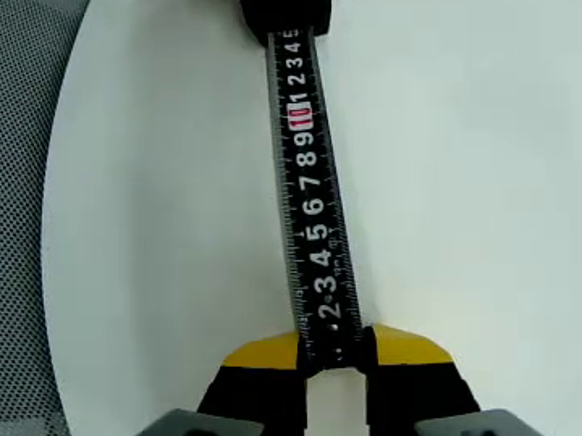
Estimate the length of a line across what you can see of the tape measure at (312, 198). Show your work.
Actual size: about 2.2 cm
Edges: (280, 204), (338, 195)
Size in the image = sqrt((338 - 280)^2 + (204 - 195)^2) = 59 px
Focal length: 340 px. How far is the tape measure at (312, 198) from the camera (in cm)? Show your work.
Distance = focal length * actual size / size in the image = 340 * 2.2 / 59 = 12.7 cm
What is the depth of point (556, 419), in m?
0.102
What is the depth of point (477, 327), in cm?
12.1
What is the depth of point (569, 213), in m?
0.132
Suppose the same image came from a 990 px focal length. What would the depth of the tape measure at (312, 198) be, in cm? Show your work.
Distance = focal length * actual size / size in the image = 990 * 2.2 / 59 = 36.9 cm
